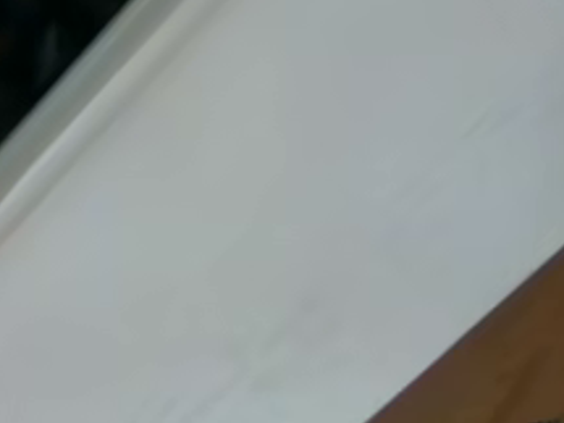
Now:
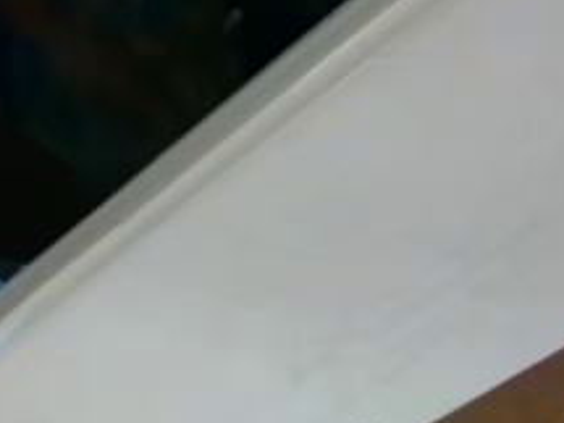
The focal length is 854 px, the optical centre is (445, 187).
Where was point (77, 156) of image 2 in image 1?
out of view
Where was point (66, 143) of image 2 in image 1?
out of view
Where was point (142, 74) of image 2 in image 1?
out of view
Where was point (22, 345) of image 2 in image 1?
out of view
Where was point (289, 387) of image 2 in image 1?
out of view
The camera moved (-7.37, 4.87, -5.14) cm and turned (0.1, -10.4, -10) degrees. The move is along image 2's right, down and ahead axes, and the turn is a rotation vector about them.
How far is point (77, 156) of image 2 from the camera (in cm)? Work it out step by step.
Match in image 1: out of view, so can't triangulate
Depth ≈ 170.9 cm
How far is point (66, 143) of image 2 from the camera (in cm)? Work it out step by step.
Match in image 1: out of view, so can't triangulate
Depth ≈ 170.5 cm
